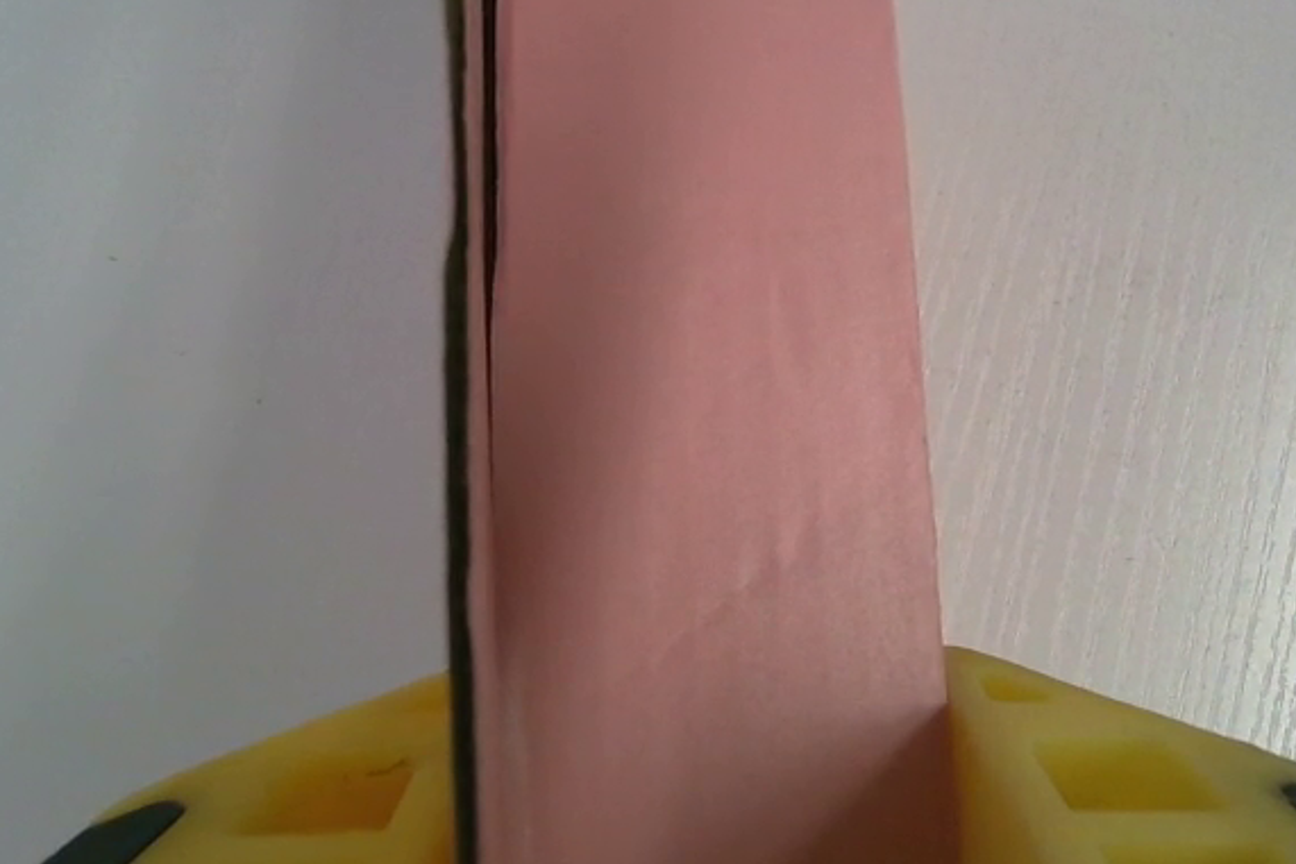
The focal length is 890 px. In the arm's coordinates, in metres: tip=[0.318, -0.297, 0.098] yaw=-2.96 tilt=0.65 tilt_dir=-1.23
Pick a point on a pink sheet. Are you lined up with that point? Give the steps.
Pink sheet: at (691, 726)
Spot straight below the gripper: (715, 703)
Gap right in the picture ≈ 0.000 m
Gap up in the picture ≈ 0.002 m
Picture right, in the arm's axes = (cos(yaw), sin(yaw)) = (cos(-2.96), sin(-2.96)) = (-0.984, -0.181)
Picture up, in the arm's axes = (-sin(yaw), cos(yaw)) = (0.181, -0.984)
Move = gap right · picture right + gap up · picture up = 0.000 · (-0.984, -0.181) + 0.002 · (0.181, -0.984) = (0.000, -0.002) m
New position = tip + move = (0.318, -0.297) + (0.000, -0.002) = (0.318, -0.299) m
Length of the move = √(0.000² + (-0.002)²) = 0.002 m
Lined up (within 0.02 m)? 0.002 < 0.02, so yes
